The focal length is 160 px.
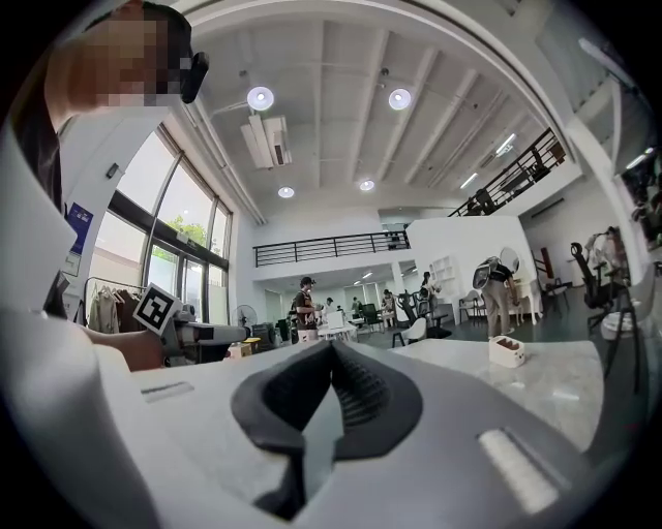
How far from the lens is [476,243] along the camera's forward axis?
3.12m

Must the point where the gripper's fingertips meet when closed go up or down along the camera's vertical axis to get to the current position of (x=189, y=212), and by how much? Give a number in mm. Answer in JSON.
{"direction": "up", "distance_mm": 1273}

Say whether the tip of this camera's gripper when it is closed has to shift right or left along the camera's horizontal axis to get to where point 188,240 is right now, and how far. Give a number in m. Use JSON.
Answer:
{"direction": "left", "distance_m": 3.156}

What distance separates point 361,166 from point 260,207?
15.439ft

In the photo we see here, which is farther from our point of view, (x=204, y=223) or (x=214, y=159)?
(x=204, y=223)

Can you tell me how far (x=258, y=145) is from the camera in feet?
10.95

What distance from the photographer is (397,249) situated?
253.63 inches

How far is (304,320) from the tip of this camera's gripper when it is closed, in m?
2.83

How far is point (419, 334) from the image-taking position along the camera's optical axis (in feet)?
5.46

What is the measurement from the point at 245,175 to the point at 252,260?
3.29m

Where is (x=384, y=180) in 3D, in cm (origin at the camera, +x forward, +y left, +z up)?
(691.9, -257.2, 403.0)

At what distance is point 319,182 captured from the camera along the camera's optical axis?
20.118 feet

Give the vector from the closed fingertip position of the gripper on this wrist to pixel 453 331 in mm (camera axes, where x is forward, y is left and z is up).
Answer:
(2946, -2981, -1635)

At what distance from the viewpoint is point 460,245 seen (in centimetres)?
360.7

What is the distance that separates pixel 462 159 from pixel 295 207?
8069mm

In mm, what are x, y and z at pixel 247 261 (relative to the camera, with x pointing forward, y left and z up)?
(5054, 2935, 11)

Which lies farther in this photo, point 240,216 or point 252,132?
point 240,216

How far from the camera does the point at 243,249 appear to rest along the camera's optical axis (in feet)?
15.89

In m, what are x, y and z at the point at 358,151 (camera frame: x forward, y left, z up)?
(5.010, -0.983, 4.110)

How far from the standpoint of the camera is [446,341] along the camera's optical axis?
0.97 meters

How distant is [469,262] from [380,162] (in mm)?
5218

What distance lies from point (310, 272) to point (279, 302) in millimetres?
3131

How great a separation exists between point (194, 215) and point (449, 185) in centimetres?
1110.1

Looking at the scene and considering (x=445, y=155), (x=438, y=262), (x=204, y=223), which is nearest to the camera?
(x=204, y=223)

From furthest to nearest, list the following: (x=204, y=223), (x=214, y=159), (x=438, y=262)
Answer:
1. (x=438, y=262)
2. (x=204, y=223)
3. (x=214, y=159)

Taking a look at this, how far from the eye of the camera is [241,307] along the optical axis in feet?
13.45

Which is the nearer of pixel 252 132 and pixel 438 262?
pixel 252 132
